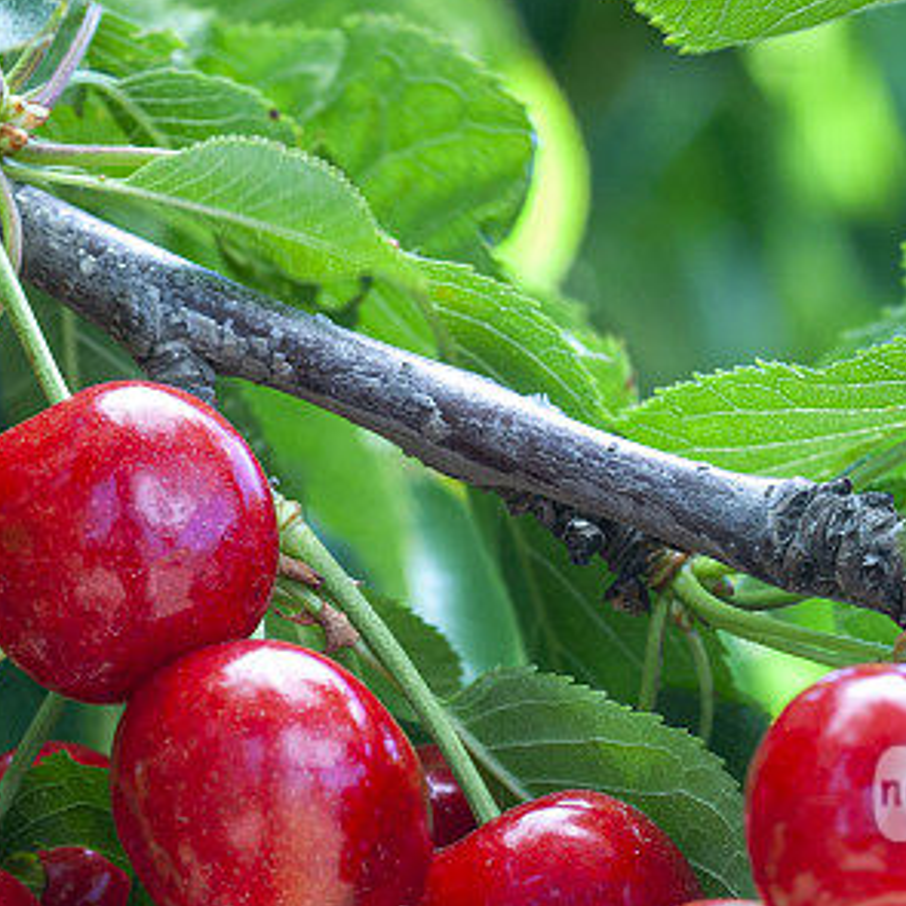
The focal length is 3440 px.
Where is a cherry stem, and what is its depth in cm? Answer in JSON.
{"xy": [388, 655], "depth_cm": 24.0}
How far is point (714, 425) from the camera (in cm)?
26.6
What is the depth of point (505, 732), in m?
0.258
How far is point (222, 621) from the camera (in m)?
0.233
